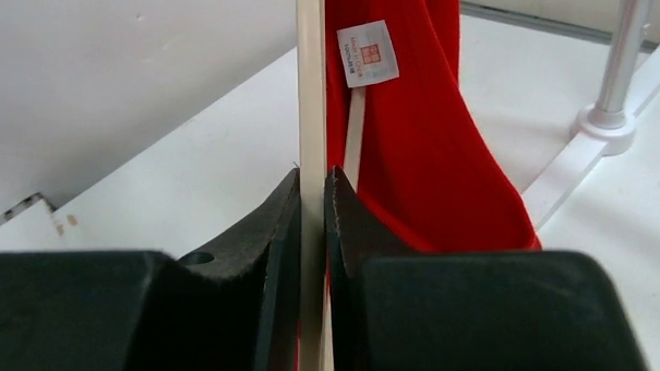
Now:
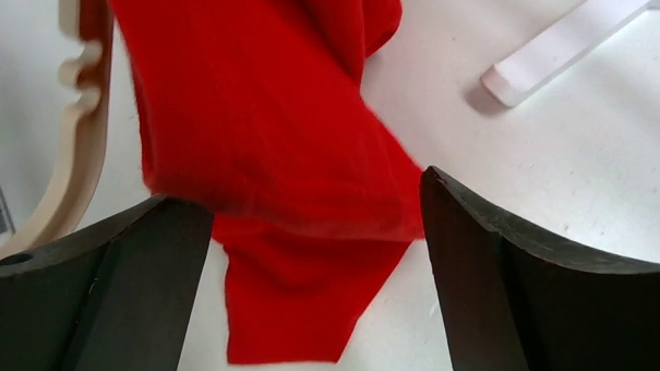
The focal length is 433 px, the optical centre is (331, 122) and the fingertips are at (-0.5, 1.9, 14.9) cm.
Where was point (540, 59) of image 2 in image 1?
[535, 204]
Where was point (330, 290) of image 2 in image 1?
out of view
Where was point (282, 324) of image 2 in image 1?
out of view
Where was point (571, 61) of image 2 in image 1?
[558, 203]
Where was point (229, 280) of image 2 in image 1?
out of view
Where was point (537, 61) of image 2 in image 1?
[533, 207]
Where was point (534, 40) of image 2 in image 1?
[526, 191]
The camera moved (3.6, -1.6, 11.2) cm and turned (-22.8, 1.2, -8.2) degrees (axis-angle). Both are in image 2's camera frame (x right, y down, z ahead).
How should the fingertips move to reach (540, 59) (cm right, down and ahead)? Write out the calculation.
In image 1: (535, 204)
Lens distortion: small
Corrected for the turn = (535, 204) rotated by (22.8, -1.2, 8.2) degrees = (521, 58)
Shift in x = 521 − 540 = -19 px
Pixels from centre = 521 − 331 = 190 px
Depth = (focal length × move right − pixels from centre × move ahead) / shift = (433 × 3.6 − 190 × 11.2) / (-19) = (1558.8 − 2128) / (-19) = -569.2 / (-19) = 30.0 cm
Right of the camera = (x − centre x) × depth / focal length = (540 − 331) × 30.0 / 433 = 14.5 cm
Down from the camera = (y − centre y) × depth / focal length = (59 − 122) × 30.0 / 433 = -4.4 cm
Offset = (right, down, depth) − fingertips = (14.5, -4.4, 30.0) − (-0.5, 1.9, 14.9) = (15.0, -6.3, 15.1) cm
Would the fingertips close on that exact spot? no
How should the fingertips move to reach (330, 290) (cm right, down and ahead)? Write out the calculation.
In image 1: out of view, so can't triangulate
Estimated depth ≈ 26.4 cm
Right of the camera = (x − centre x) × depth / focal length = (330 − 331) × 26.4 / 433 = -0.1 cm
Down from the camera = (y − centre y) × depth / focal length = (290 − 122) × 26.4 / 433 = 10.2 cm
Offset = (right, down, depth) − fingertips = (-0.1, 10.2, 26.4) − (-0.5, 1.9, 14.9) = (0.4, 8.3, 11.5) cm
Would the fingertips close on that exact spot? no
